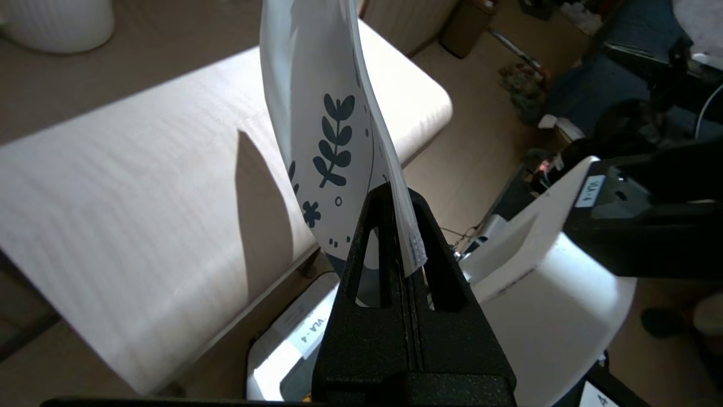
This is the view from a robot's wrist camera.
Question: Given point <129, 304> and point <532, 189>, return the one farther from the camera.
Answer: Point <532, 189>, by depth.

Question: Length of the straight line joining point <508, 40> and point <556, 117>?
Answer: roughly 109.7cm

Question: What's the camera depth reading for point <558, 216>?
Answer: Somewhere near 25.4cm.

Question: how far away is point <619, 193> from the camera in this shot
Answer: Maybe 24.3cm.

